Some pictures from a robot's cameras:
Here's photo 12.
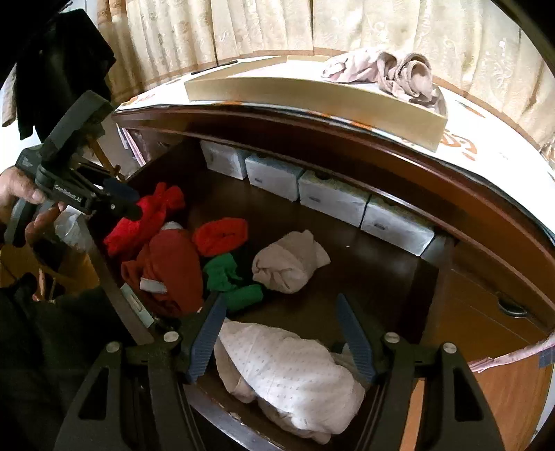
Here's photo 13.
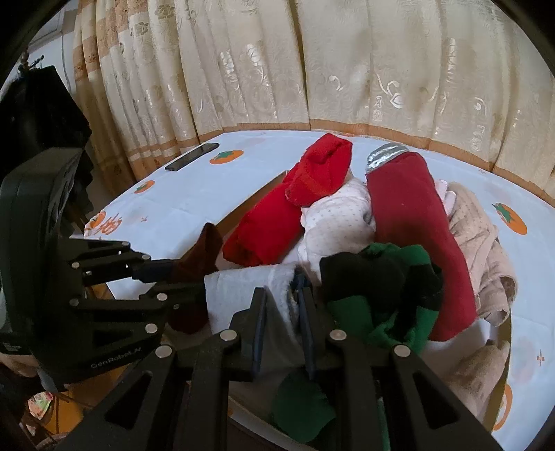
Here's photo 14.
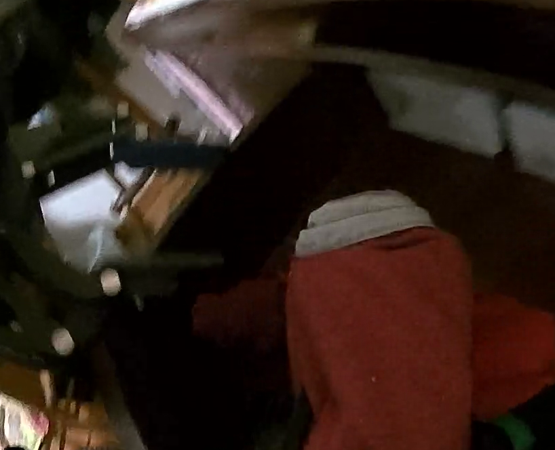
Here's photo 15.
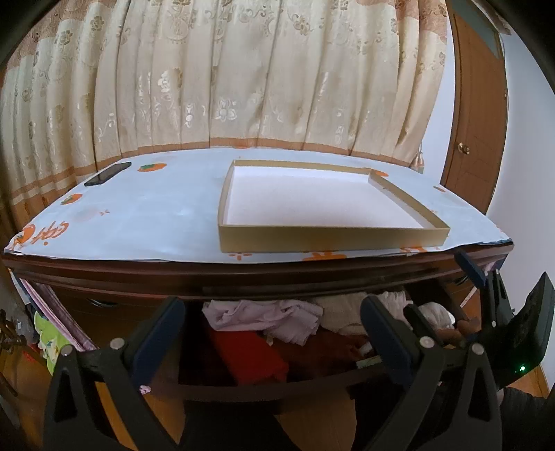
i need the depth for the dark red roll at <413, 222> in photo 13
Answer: ~11.9 cm
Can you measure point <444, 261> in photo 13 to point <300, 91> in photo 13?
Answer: ~53.5 cm
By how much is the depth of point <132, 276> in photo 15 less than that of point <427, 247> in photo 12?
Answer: 4.3 cm
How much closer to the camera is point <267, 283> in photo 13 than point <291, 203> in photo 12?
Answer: 19.6 cm
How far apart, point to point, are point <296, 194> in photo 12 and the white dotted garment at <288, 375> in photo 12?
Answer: ~23.8 cm
